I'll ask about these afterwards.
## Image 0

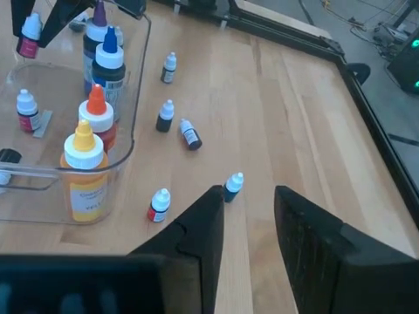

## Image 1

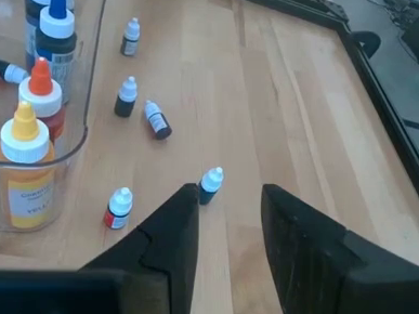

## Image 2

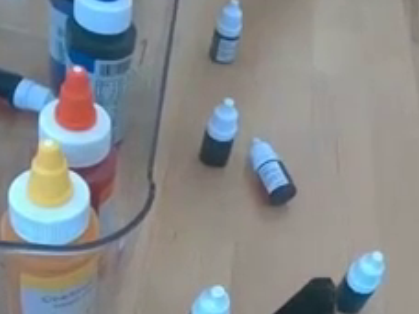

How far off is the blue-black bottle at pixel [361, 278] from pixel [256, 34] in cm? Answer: 25.4
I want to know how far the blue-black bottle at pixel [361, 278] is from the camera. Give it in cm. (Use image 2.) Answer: 30.5
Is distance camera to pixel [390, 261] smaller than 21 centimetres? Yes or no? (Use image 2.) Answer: No
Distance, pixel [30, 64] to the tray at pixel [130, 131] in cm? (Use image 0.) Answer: 16.7
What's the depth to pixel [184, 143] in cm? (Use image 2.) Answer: 39.4
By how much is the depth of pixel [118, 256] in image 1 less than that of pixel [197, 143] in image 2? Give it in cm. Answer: 33.4
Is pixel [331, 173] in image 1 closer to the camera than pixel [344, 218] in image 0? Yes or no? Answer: No
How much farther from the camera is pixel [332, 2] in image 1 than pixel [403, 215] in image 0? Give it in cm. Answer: 33.7
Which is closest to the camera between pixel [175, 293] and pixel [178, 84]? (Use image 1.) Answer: pixel [175, 293]
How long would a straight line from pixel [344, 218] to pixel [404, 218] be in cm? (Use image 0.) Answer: 12.0
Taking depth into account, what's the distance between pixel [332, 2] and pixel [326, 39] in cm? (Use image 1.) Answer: 13.9
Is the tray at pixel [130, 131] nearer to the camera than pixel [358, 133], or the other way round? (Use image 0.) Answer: tray at pixel [130, 131]
